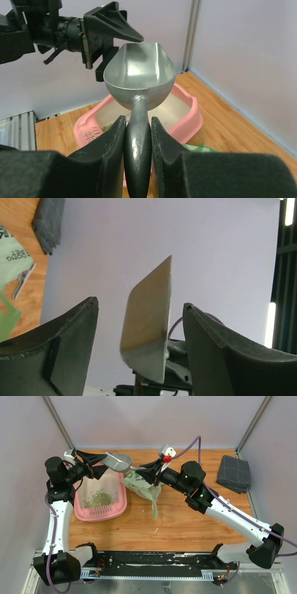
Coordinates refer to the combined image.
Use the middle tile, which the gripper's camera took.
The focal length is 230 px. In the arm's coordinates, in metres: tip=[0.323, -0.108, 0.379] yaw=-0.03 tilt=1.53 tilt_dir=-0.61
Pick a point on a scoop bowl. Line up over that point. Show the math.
Scoop bowl: at (148, 323)
Going straight down, the gripper lands at: (139, 301)
Error right in the picture ≈ -0.015 m, ignoring height (the point only appears right of the landing spot because of the viewpoint)
Error up in the picture ≈ -0.006 m
Picture right, in the arm's axes = (cos(yaw), sin(yaw)) = (cos(-0.03), sin(-0.03)) = (1.000, -0.030)
Picture up, in the arm's axes = (-sin(yaw), cos(yaw)) = (0.030, 1.000)
Move = error right * picture right + error up * picture up = -0.015 * (1.000, -0.030) + (-0.006) * (0.030, 1.000) = (-0.015, -0.006) m
Target = tip + move = (0.323, -0.108) + (-0.015, -0.006) = (0.308, -0.114) m
Length of the move = sqrt((-0.015)^2 + (-0.006)^2) = 0.016 m
Lined up already (within 0.02 m)? 0.016 < 0.02, so yes
